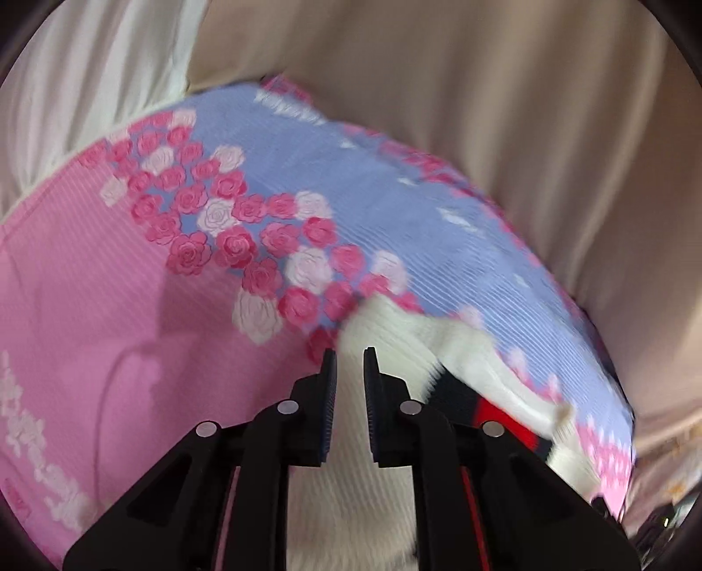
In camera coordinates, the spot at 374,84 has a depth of 316 mm.
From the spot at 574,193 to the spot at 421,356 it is 355 mm.
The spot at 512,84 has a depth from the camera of 229 mm.
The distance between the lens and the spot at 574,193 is 283 mm.
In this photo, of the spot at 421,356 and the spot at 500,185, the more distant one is the spot at 500,185.
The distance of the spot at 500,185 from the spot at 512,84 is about 185 mm.
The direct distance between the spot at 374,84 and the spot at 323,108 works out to 102 mm.
